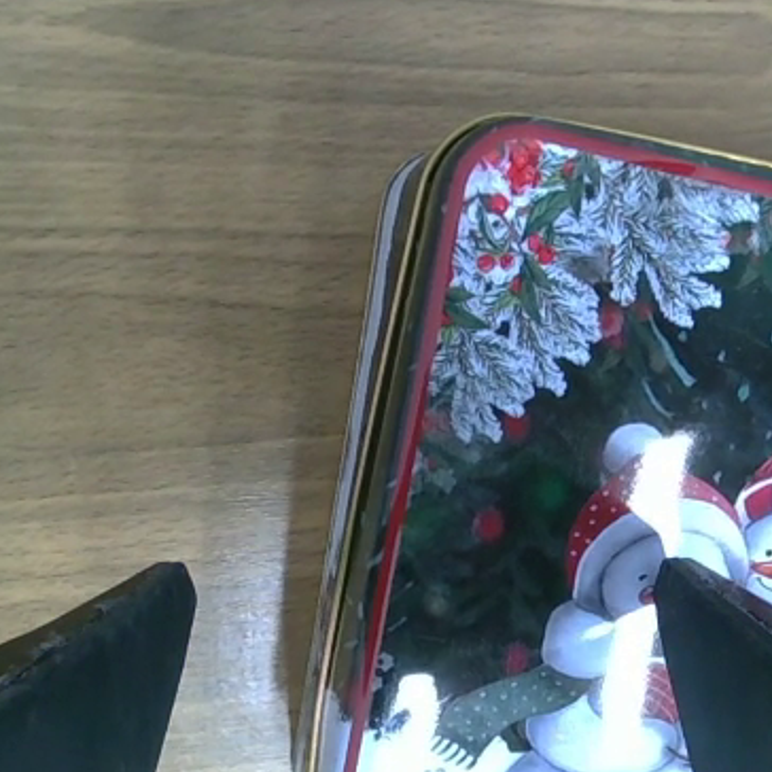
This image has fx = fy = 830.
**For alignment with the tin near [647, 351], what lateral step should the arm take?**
Looks like 1.5 in to the right.

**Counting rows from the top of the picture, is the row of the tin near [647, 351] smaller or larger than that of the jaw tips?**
The row number is smaller for the tin near [647, 351].

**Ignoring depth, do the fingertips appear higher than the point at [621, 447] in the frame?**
No.

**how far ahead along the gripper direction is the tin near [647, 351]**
Still 0.9 in.

